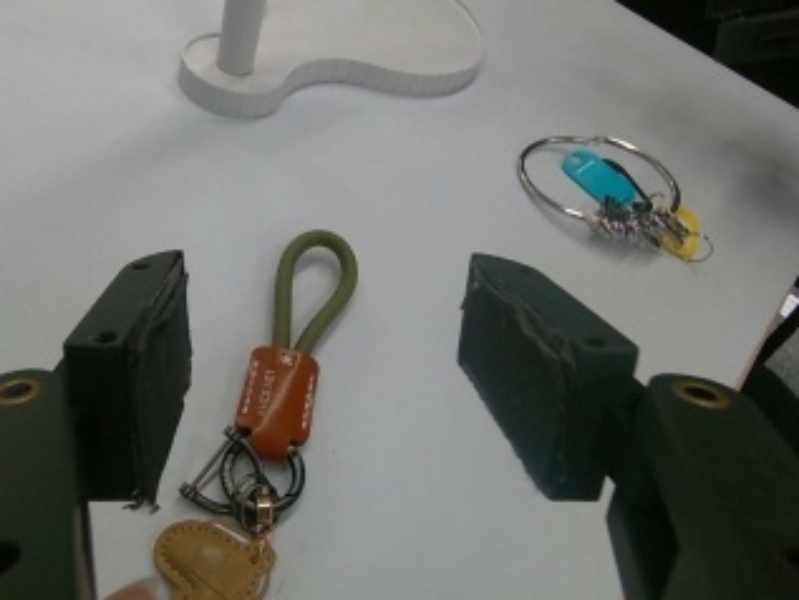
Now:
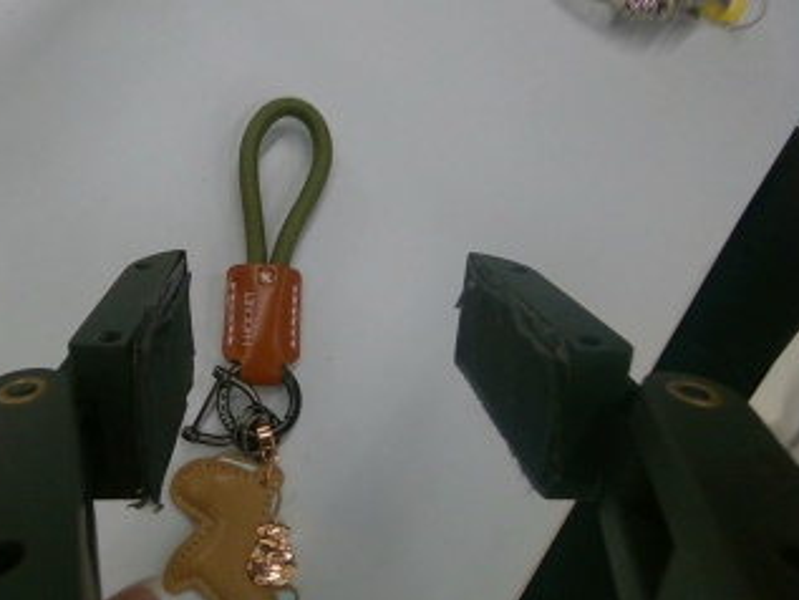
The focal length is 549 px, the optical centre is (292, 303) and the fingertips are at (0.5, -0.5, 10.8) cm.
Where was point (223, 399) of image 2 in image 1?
[227, 464]
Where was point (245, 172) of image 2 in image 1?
[281, 278]
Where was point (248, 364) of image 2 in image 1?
[258, 433]
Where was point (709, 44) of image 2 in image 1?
[672, 269]
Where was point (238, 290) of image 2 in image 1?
[260, 368]
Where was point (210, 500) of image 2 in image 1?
[195, 565]
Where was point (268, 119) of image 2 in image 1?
[304, 245]
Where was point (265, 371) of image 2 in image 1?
[274, 444]
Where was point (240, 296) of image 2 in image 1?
[261, 373]
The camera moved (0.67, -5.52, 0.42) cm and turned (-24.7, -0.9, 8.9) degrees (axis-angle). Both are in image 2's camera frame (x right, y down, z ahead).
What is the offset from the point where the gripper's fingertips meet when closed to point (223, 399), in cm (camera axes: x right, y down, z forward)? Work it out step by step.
In image 1: (227, 464)
Lens distortion: small
Without the rotation = (227, 464) rotated by (24.7, 0.9, -8.9) degrees = (244, 230)
Parallax in y = 230 - 399 = -169 px
Pixels from centre = 230 - 303 = -73 px
Depth = (focal length * move down - pixels from centre * move ahead) / parallax = (549 * (-5.52) - (-73) * 0.42) / (-169) = (-3030.48 - (-30.66)) / (-169) = -2999.82 / (-169) = 17.8 cm
Right of the camera = (x - centre x) * depth / focal length = (223 - 292) * 17.8 / 549 = -2.2 cm
Down from the camera = (y - centre y) * depth / focal length = (399 - 303) * 17.8 / 549 = 3.1 cm
From the fingertips = (right, down, depth) - fingertips = (-2.2, 3.1, 17.8) - (0.5, -0.5, 10.8) = (-2.7, 3.6, 7.0) cm
Would closing now pinch that exact spot? no
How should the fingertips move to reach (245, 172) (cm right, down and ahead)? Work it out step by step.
In image 1: (281, 278)
Lens distortion: small
Without the rotation = (281, 278) rotated by (24.7, 0.9, -8.9) degrees = (265, 22)
Parallax in y = 22 - 172 = -150 px
Pixels from centre = 22 - 303 = -281 px
Depth = (focal length * move down - pixels from centre * move ahead) / parallax = (549 * (-5.52) - (-281) * 0.42) / (-150) = (-3030.48 - (-118.02)) / (-150) = -2912.46 / (-150) = 19.4 cm
Right of the camera = (x - centre x) * depth / focal length = (245 - 292) * 19.4 / 549 = -1.7 cm
Down from the camera = (y - centre y) * depth / focal length = (172 - 303) * 19.4 / 549 = -4.6 cm
From the fingertips = (right, down, depth) - fingertips = (-1.7, -4.6, 19.4) - (0.5, -0.5, 10.8) = (-2.2, -4.1, 8.6) cm
Would closing now pinch that exact spot? no
